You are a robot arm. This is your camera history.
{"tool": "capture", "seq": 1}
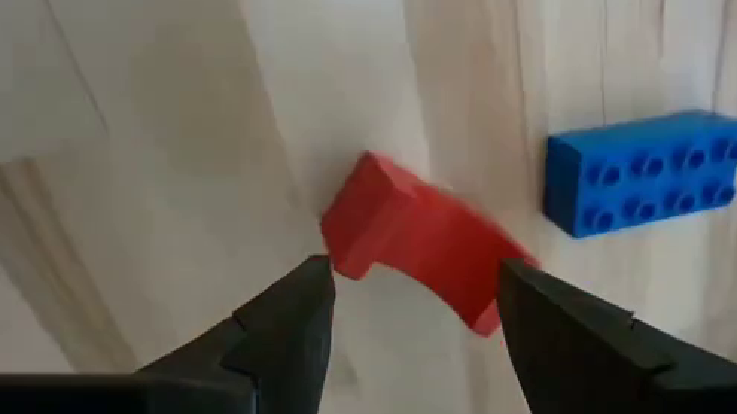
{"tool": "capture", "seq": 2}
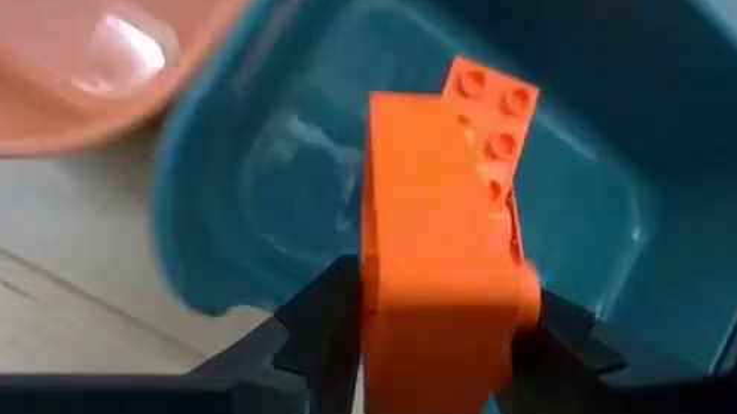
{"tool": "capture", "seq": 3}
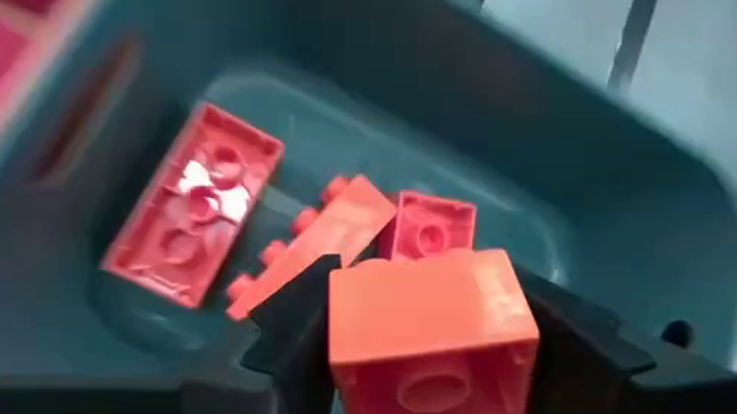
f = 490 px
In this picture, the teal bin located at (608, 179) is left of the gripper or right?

Should be right.

